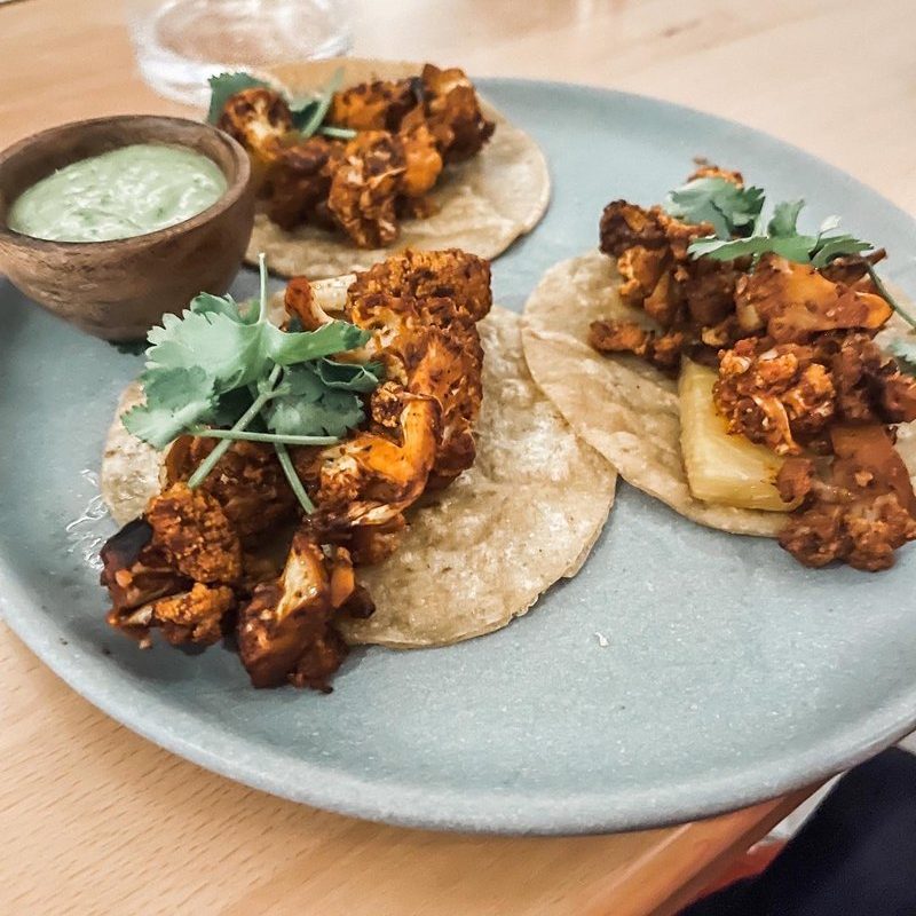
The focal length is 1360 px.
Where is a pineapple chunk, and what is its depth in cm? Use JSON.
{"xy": [723, 451], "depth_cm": 37.7}
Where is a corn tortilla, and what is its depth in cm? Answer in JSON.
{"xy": [463, 520], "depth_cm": 37.1}
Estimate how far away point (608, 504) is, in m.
0.375
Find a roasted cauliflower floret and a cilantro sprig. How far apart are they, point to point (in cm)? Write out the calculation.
Roasted cauliflower floret: pixel (297, 618), depth ≈ 31.7 cm
Cilantro sprig: pixel (250, 381), depth ≈ 33.9 cm
Difference in the image plane ≈ 5.8 cm
Depth difference = 33.9 − 31.7 = 2.2 cm
Distance = √(difference in the image plane² + depth difference²) = √(5.8² + 2.2²) = 6.2 cm
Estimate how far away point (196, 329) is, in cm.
33.6
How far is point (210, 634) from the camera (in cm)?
32.7
